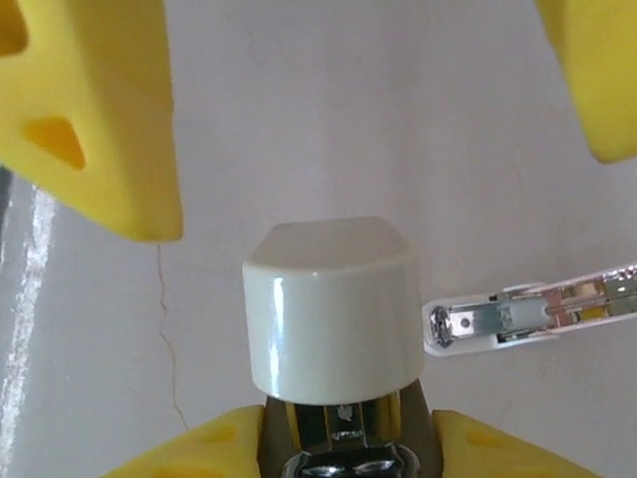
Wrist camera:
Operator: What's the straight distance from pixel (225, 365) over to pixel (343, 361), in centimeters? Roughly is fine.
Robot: about 18 cm
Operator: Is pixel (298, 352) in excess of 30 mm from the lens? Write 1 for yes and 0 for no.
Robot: 1
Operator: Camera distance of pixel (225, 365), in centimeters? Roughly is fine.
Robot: about 24 cm
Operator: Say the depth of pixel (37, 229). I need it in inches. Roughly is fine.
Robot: about 10 in
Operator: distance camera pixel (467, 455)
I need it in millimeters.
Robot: about 73 mm
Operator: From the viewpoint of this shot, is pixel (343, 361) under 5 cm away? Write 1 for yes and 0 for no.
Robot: 0
